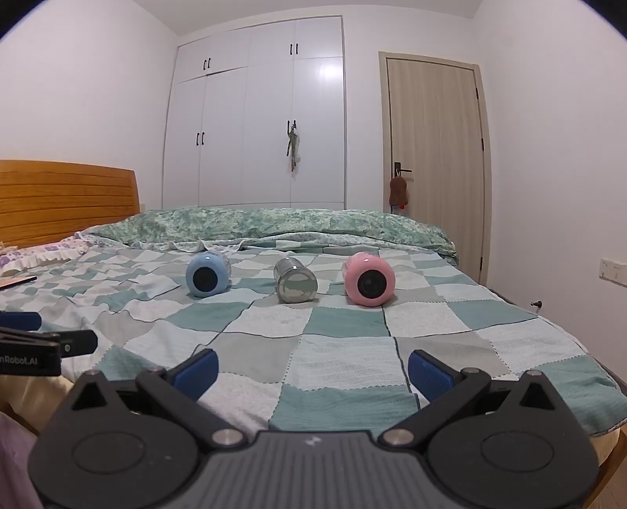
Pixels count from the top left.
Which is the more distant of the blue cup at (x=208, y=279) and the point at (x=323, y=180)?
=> point at (x=323, y=180)
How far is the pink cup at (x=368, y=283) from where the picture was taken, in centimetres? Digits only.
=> 42.2
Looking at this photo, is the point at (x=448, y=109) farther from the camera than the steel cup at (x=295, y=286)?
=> Yep
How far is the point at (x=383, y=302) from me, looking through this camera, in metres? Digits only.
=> 0.429
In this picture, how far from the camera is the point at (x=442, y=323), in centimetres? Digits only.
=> 32.2
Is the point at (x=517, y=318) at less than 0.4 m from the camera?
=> Yep
